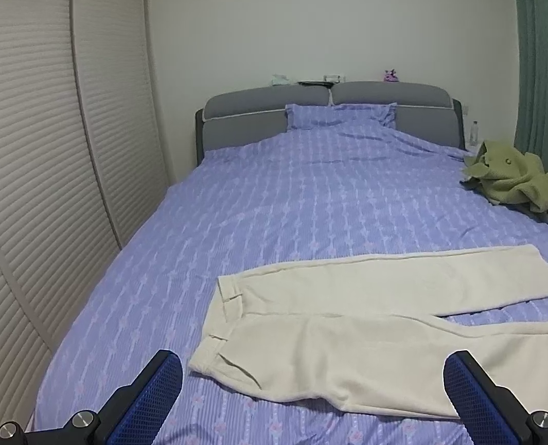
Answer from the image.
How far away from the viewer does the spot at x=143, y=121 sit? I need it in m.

Maybe 2.208 m.

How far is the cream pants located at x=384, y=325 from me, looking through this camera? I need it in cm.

I'd say 58.5 cm.

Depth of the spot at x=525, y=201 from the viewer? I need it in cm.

It's about 94.0 cm away.

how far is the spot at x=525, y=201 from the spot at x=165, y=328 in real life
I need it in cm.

Best guess: 129.5 cm.

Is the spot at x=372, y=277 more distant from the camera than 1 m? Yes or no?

no

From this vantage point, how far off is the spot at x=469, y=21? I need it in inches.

It's 69.7 in away.

